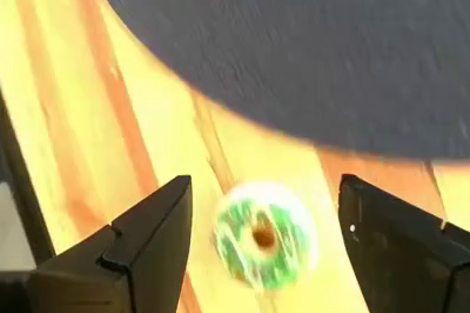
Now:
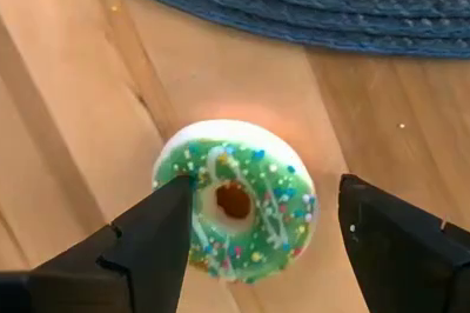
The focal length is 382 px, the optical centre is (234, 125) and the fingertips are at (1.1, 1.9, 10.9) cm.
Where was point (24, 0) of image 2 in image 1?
[149, 102]
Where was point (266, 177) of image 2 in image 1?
[286, 221]
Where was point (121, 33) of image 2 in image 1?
[205, 127]
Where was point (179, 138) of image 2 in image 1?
[234, 193]
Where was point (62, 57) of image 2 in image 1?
[167, 135]
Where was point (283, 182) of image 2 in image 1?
[297, 226]
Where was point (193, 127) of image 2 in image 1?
[243, 187]
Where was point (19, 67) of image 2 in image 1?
[139, 139]
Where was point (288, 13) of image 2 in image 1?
[306, 126]
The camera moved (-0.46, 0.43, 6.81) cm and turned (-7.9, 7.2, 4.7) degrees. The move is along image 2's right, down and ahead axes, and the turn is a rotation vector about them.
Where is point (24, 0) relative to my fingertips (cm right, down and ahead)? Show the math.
Match in image 1: (149, 102)
Lens distortion: small
Corrected for the turn = (149, 102) rotated by (7.9, -7.2, -4.7) degrees = (91, 56)
Parallax in x = 91 − 24 = 67 px
Pixels from centre = 91 − 234 = -143 px
Depth = (focal length × move right − pixels from centre × move ahead) ÷ parallax = (382 × (-0.46) − (-143) × 6.81) ÷ 67 = (-175.72 − (-973.83)) ÷ 67 = 798.11 ÷ 67 = 11.9 cm
Right of the camera = (x − centre x) × depth ÷ focal length = (24 − 234) × 11.9 ÷ 382 = -6.5 cm
Down from the camera = (y − centre y) × depth ÷ focal length = (0 − 125) × 11.9 ÷ 382 = -3.9 cm
Offset = (right, down, depth) − fingertips = (-6.5, -3.9, 11.9) − (1.1, 1.9, 10.9) = (-7.6, -5.8, 1.0) cm
If I closed now, would that point be between the fingertips? no
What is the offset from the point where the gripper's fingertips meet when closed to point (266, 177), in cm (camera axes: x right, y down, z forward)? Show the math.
Match in image 1: (286, 221)
Lens distortion: small, but there's too little parallax to triangulate reliably
Depth by eye ≈ 9.8 cm
Right of the camera = (x − centre x) × depth ÷ focal length = (266 − 234) × 9.8 ÷ 382 = 0.8 cm
Down from the camera = (y − centre y) × depth ÷ focal length = (177 − 125) × 9.8 ÷ 382 = 1.3 cm
Offset = (right, down, depth) − fingertips = (0.8, 1.3, 9.8) − (1.1, 1.9, 10.9) = (-0.3, -0.6, -1.1) cm
If I closed now, would that point be between the fingertips? yes
